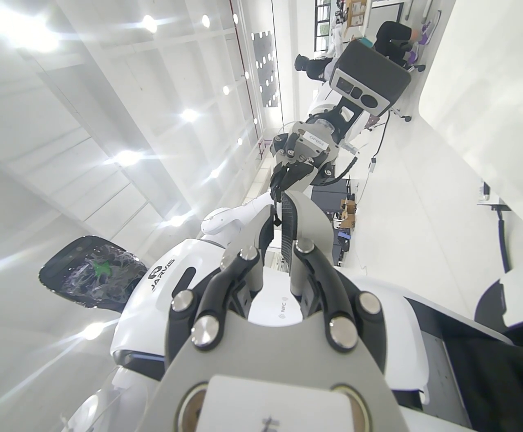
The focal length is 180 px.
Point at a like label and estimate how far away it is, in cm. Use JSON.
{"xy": [278, 403], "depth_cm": 5.1}
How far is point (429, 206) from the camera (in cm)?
165.6
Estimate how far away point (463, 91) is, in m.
0.386
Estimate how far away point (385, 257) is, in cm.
238.2
